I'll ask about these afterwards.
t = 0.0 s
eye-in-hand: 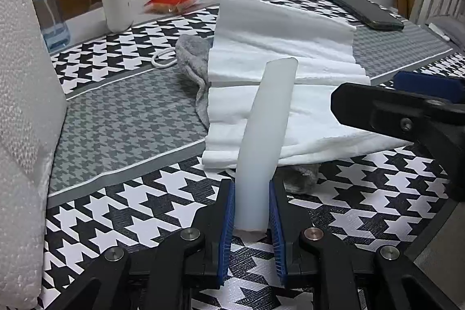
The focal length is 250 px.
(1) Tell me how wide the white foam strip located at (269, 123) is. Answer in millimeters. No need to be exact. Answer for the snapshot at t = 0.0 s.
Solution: Probably around 21 millimetres.
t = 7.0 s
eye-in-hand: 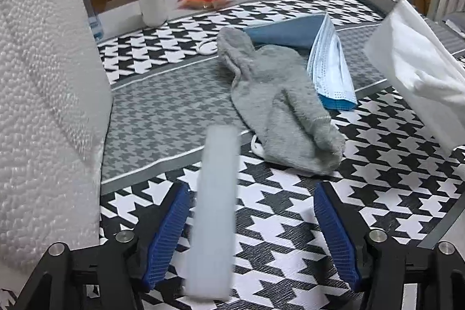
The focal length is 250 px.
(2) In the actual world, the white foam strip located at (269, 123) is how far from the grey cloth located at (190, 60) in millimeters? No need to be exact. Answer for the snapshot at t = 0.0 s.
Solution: They're about 85 millimetres apart.
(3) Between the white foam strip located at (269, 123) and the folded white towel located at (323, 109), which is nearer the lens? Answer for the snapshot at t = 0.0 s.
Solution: The white foam strip is closer to the camera.
